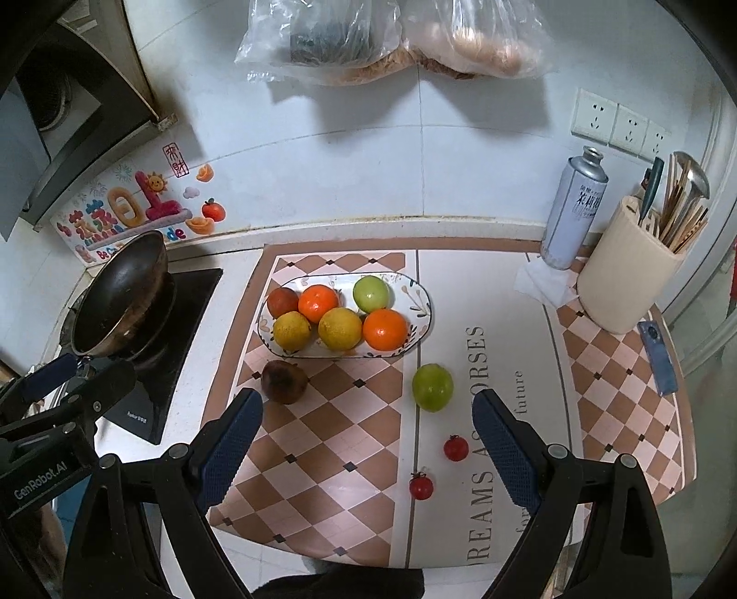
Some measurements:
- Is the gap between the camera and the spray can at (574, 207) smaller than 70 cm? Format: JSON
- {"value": true}
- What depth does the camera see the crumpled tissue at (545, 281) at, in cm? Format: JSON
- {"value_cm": 44.1}
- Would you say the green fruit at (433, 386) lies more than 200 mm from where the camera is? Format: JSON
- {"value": true}
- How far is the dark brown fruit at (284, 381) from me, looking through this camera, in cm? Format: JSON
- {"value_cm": 35.2}
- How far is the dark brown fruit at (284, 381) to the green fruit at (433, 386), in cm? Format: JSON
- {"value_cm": 18.8}
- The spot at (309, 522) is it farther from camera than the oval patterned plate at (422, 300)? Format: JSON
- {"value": false}
